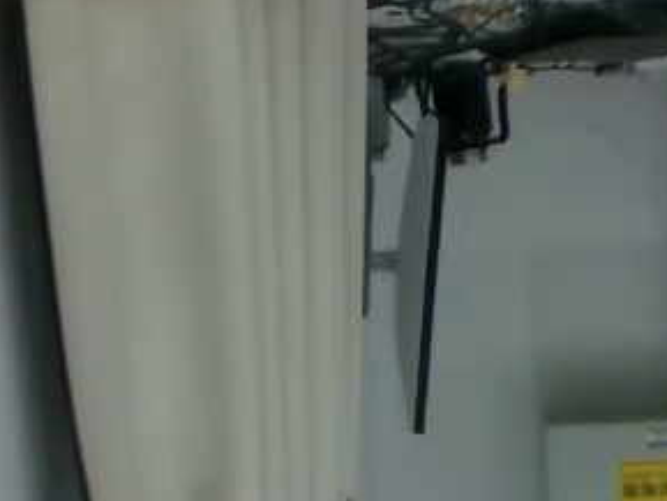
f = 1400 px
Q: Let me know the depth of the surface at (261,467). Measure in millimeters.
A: 819 mm
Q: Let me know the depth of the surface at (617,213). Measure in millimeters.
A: 3104 mm
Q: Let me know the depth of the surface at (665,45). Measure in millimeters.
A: 1695 mm
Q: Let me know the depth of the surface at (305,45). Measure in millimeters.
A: 856 mm
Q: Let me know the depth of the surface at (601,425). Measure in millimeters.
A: 3101 mm
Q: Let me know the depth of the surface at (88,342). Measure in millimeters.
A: 820 mm
